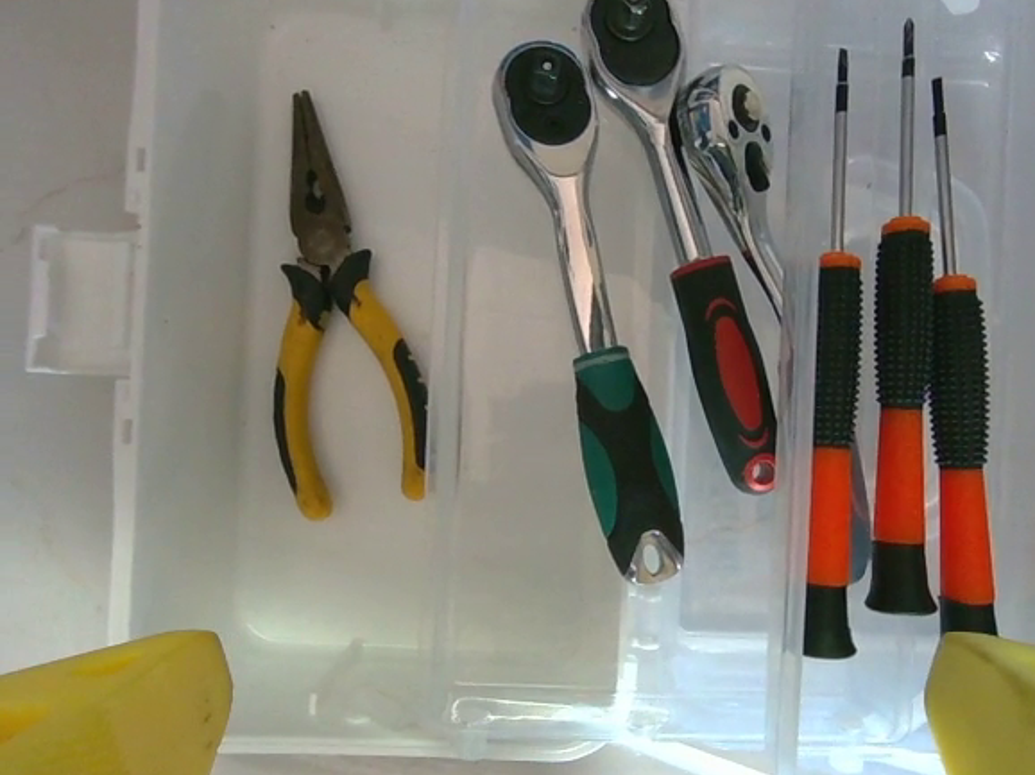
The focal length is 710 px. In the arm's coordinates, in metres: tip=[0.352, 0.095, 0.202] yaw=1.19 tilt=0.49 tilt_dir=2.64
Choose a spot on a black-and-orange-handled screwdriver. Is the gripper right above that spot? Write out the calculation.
Black-and-orange-handled screwdriver: at (905, 260)
Where the gripper would land: (546, 512)
Offset right in the picture ≈ 0.083 m
Offset up in the picture ≈ 0.073 m
Picture right, in the arm's axes = (cos(yaw), sin(yaw)) = (cos(1.19), sin(1.19)) = (0.372, 0.928)
Picture up, in the arm's axes = (-sin(yaw), cos(yaw)) = (-0.928, 0.372)
Move = offset right × picture right + offset up × picture up = 0.083 × (0.372, 0.928) + 0.073 × (-0.928, 0.372) = (-0.037, 0.104) m
New position = tip + move = (0.352, 0.095) + (-0.037, 0.104) = (0.315, 0.199) m
Length of the move = √((-0.037)² + 0.104²) = 0.110 m
Lined up (within 0.02 m)? 0.110 ≥ 0.02, so no
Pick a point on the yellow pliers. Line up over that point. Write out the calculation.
Yellow pliers: at (332, 272)
Where the gripper would land: (546, 512)
Offset right in the picture ≈ -0.082 m
Offset up in the picture ≈ 0.091 m
Picture right, in the arm's axes = (cos(yaw), sin(yaw)) = (cos(1.19), sin(1.19)) = (0.372, 0.928)
Picture up, in the arm's axes = (-sin(yaw), cos(yaw)) = (-0.928, 0.372)
Move = offset right × picture right + offset up × picture up = -0.082 × (0.372, 0.928) + 0.091 × (-0.928, 0.372) = (-0.115, -0.042) m
New position = tip + move = (0.352, 0.095) + (-0.115, -0.042) = (0.237, 0.053) m
Length of the move = √((-0.115)² + (-0.042)²) = 0.122 m
Lined up before the move (within 0.02 m)? 0.122 ≥ 0.02, so no
